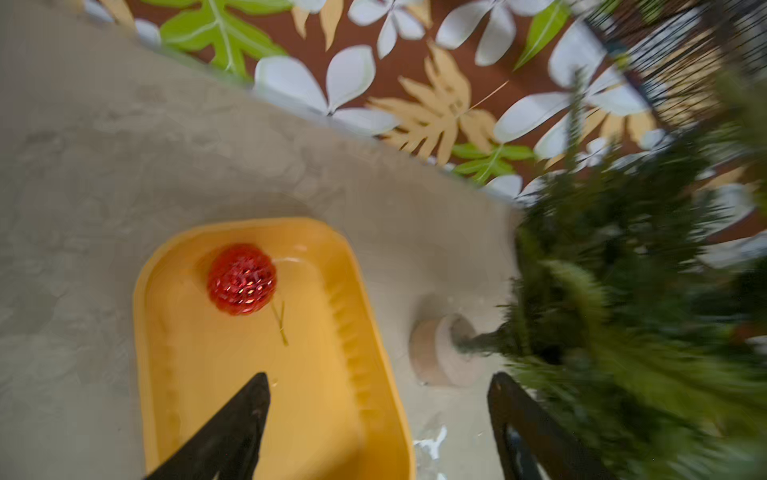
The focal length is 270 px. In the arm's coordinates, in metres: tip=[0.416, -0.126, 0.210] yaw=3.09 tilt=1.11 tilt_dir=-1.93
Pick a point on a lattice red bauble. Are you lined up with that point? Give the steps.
Lattice red bauble: pixel (243, 272)
Where the gripper would land if lowered vertically: (266, 404)
Gap right in the image ≈ -0.047 m
Gap up in the image ≈ 0.089 m
Image right, in the arm's axes = (cos(yaw), sin(yaw)) = (cos(3.09), sin(3.09)) = (-0.999, 0.052)
Image up, in the arm's axes = (-sin(yaw), cos(yaw)) = (-0.052, -0.999)
Move = gap right * image right + gap up * image up = -0.047 * (-0.999, 0.052) + 0.089 * (-0.052, -0.999) = (0.042, -0.091) m
Goal = tip + move = (0.416, -0.126) + (0.042, -0.091) = (0.458, -0.217) m
Distance to move = sqrt(0.042^2 + (-0.091)^2) = 0.100 m
Lined up (within 0.02 m)? 0.100 >= 0.02, so no
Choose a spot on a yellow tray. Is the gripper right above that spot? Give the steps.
Yellow tray: pixel (336, 434)
Where the gripper would land if lowered vertically: (266, 404)
Gap right in the image ≈ 0.069 m
Gap up in the image ≈ -0.022 m
Image right, in the arm's axes = (cos(yaw), sin(yaw)) = (cos(3.09), sin(3.09)) = (-0.999, 0.052)
Image up, in the arm's axes = (-sin(yaw), cos(yaw)) = (-0.052, -0.999)
Move = gap right * image right + gap up * image up = 0.069 * (-0.999, 0.052) + (-0.022) * (-0.052, -0.999) = (-0.068, 0.026) m
Goal = tip + move = (0.416, -0.126) + (-0.068, 0.026) = (0.348, -0.100) m
Distance to move = sqrt((-0.068)^2 + 0.026^2) = 0.073 m
Lined up (within 0.02 m)? 0.073 >= 0.02, so no
